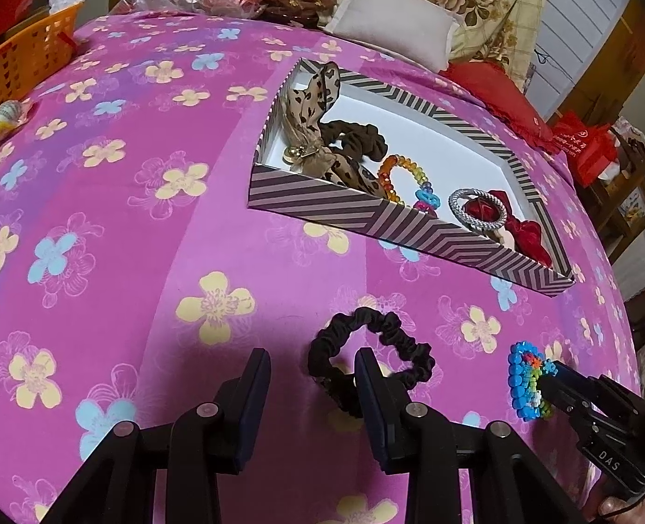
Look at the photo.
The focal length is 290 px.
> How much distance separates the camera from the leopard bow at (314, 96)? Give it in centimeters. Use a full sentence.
The leopard bow at (314, 96) has a depth from the camera of 20.0 cm.
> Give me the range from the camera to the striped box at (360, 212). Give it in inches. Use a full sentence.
From the lens, the striped box at (360, 212) is about 6.9 in away.
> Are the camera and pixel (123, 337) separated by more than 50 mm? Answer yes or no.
yes
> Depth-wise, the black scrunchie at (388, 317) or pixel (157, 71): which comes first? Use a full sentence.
Looking at the black scrunchie at (388, 317) and pixel (157, 71), the camera sits closer to the black scrunchie at (388, 317).
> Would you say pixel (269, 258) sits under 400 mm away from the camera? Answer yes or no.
yes
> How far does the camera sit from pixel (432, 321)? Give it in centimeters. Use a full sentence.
Seen from the camera, pixel (432, 321) lies at a depth of 17.5 cm.
